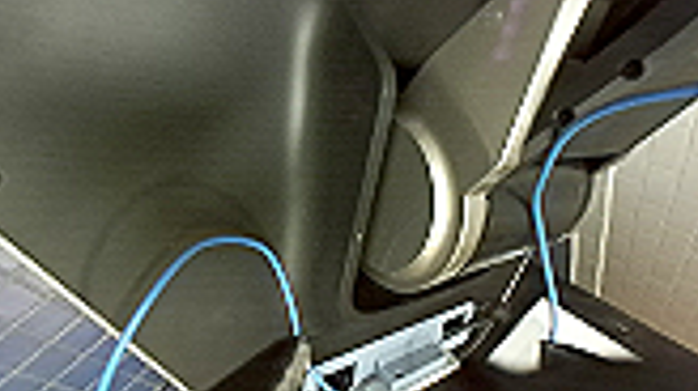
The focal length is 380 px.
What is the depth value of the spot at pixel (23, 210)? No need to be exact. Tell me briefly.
The camera sees the spot at pixel (23, 210) at a depth of 17 centimetres.
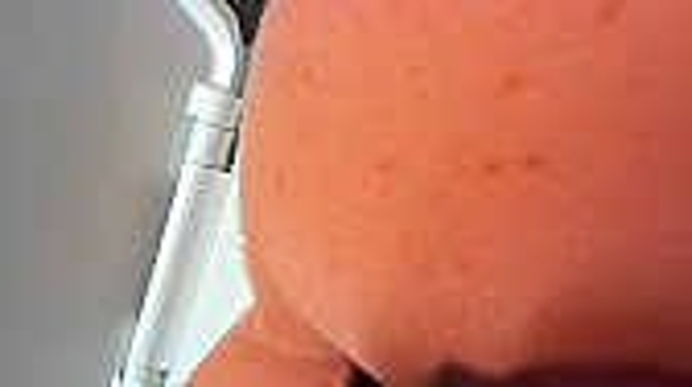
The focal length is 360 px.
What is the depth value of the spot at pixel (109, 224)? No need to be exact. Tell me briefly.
The camera sees the spot at pixel (109, 224) at a depth of 20 centimetres.
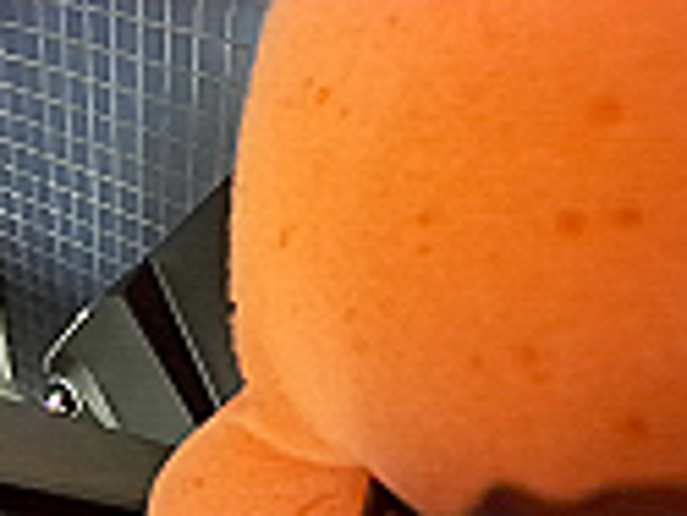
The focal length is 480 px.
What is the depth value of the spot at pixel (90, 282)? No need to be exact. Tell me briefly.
The camera sees the spot at pixel (90, 282) at a depth of 94 centimetres.
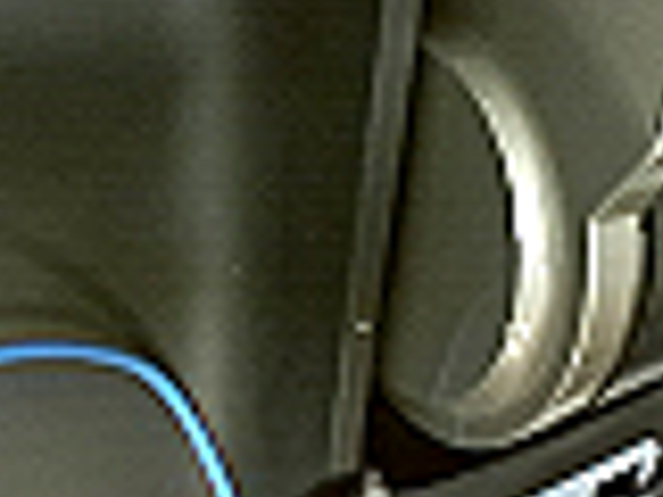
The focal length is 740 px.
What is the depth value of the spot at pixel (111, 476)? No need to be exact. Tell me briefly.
The camera sees the spot at pixel (111, 476) at a depth of 23 centimetres.
